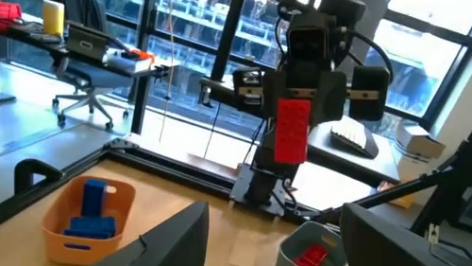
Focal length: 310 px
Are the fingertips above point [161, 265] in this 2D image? Yes.
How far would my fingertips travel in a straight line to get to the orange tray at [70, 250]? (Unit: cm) Something like 40.1 centimeters.
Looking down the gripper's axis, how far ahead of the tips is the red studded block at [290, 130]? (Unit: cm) 20.2 centimeters.
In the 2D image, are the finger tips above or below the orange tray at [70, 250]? In the 2D image, the finger tips are above the orange tray at [70, 250].
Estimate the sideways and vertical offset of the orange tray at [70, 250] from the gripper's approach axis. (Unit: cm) To line the gripper up with the orange tray at [70, 250] in its own frame, it should move 25.1 centimeters to the left and 19.4 centimeters down.
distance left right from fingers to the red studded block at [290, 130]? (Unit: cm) Roughly 3.1 centimeters to the right for the red studded block at [290, 130].
